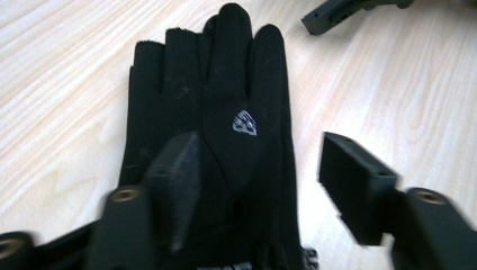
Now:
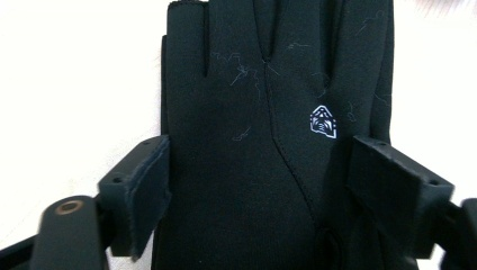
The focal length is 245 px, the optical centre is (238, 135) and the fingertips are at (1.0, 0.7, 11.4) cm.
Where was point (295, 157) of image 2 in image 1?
[219, 147]
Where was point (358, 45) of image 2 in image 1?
[265, 74]
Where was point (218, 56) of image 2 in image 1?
[169, 80]
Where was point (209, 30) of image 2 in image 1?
[165, 63]
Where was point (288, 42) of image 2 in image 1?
[218, 71]
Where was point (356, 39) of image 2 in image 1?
[264, 71]
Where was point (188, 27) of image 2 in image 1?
[150, 60]
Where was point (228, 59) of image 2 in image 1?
[176, 82]
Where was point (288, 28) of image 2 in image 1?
[219, 63]
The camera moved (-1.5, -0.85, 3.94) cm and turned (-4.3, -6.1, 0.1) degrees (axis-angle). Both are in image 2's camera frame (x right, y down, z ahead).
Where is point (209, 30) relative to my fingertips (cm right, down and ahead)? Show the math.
Match in image 1: (165, 63)
Lens distortion: small
Without the rotation = (165, 63) rotated by (4.3, 6.1, -0.1) degrees = (191, 45)
Disparity in x = 191 - 209 = -18 px
Pixels from centre = 191 - 238 = -47 px
Depth = (focal length * move right - pixels from centre * move ahead) / disparity = (245 * (-1.5) - (-47) * 3.94) / (-18) = (-367.5 - (-185.18)) / (-18) = -182.32 / (-18) = 10.1 cm
Right of the camera = (x - centre x) * depth / focal length = (209 - 238) * 10.1 / 245 = -1.2 cm
Down from the camera = (y - centre y) * depth / focal length = (30 - 135) * 10.1 / 245 = -4.3 cm
Offset = (right, down, depth) - fingertips = (-1.2, -4.3, 10.1) - (1.0, 0.7, 11.4) = (-2.2, -5.0, -1.3) cm
Between the fingers? no
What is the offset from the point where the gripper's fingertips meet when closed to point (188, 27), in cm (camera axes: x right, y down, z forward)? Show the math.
Match in image 1: (150, 60)
Lens distortion: small
Without the rotation = (150, 60) rotated by (4.3, 6.1, -0.1) degrees = (176, 42)
Disparity in y = 42 - 27 = 15 px
Pixels from centre = 42 - 135 = -93 px
Depth = (focal length * move down - pixels from centre * move ahead) / disparity = (245 * (-0.85) - (-93) * 3.94) / 15 = (-208.25 - (-366.42)) / 15 = 158.17 / 15 = 10.5 cm
Right of the camera = (x - centre x) * depth / focal length = (188 - 238) * 10.5 / 245 = -2.1 cm
Down from the camera = (y - centre y) * depth / focal length = (27 - 135) * 10.5 / 245 = -4.6 cm
Offset = (right, down, depth) - fingertips = (-2.1, -4.6, 10.5) - (1.0, 0.7, 11.4) = (-3.1, -5.3, -0.9) cm
Between the fingers? no
